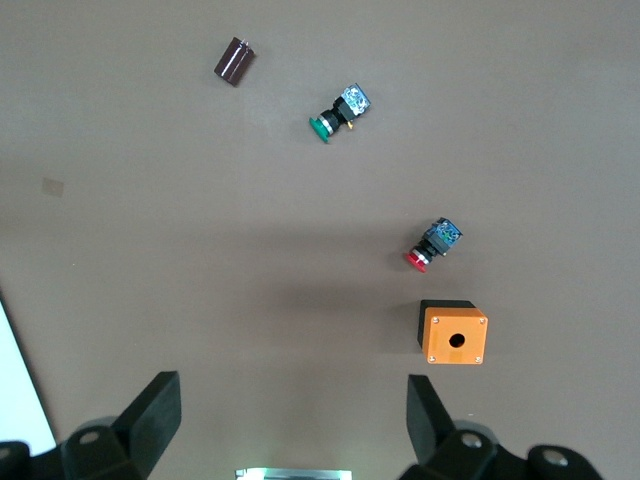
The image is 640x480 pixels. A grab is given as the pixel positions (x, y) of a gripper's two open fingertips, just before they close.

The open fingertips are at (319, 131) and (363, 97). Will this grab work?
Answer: No

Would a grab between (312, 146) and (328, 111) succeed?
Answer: No

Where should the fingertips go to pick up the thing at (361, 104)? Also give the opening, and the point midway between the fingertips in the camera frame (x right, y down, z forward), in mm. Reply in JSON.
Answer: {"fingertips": [[327, 97], [355, 134]], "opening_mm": 61, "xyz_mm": [25, -168, 518]}

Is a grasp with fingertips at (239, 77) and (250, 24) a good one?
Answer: No

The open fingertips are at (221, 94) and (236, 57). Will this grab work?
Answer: No

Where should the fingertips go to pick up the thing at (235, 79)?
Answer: [[219, 51], [253, 74]]

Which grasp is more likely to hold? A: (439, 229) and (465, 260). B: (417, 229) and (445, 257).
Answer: B

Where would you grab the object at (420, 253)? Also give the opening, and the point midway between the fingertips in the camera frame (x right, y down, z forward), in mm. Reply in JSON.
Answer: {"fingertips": [[415, 233], [441, 260]], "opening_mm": 56, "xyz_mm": [151, 8, 554]}

